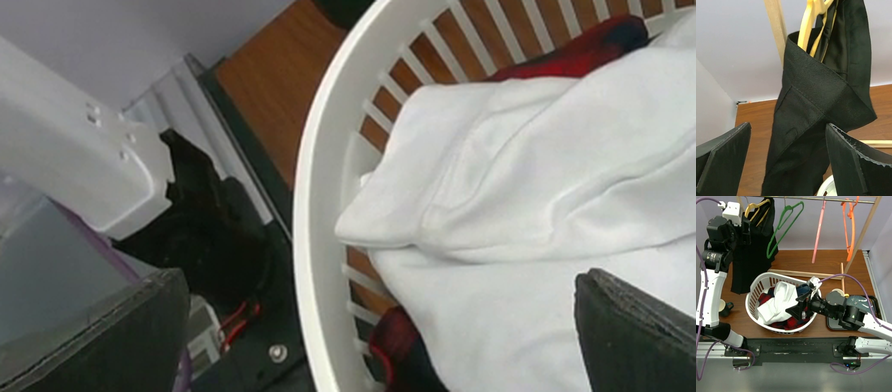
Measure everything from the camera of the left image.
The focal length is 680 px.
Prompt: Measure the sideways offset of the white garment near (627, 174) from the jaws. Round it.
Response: 10 centimeters right

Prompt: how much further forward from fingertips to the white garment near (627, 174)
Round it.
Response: Approx. 10 centimeters

